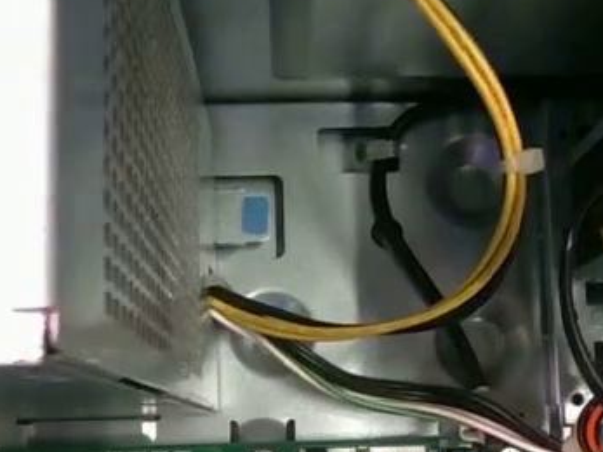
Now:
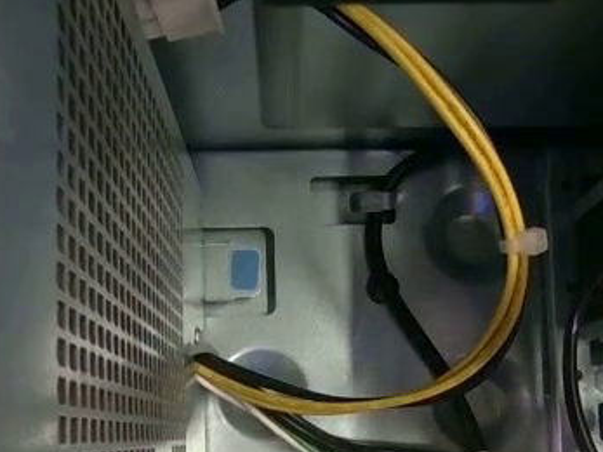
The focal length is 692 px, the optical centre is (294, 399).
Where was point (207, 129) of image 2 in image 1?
[221, 81]
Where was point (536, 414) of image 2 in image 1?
[534, 353]
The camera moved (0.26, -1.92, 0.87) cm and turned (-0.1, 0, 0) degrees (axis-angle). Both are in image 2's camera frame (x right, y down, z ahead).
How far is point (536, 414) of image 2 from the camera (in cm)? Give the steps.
In image 1: (534, 353)
Lens distortion: small
Corrected for the turn = (534, 353) rotated by (0.1, 0, 0) degrees = (534, 352)
Shift in y = 352 − 414 = -62 px
Pixels from centre = 352 − 399 = -47 px
Depth = (focal length × move down − pixels from centre × move ahead) ÷ shift = (692 × (-1.92) − (-47) × 0.87) ÷ (-62) = (-1328.64 − (-40.89)) ÷ (-62) = -1287.75 ÷ (-62) = 20.8 cm
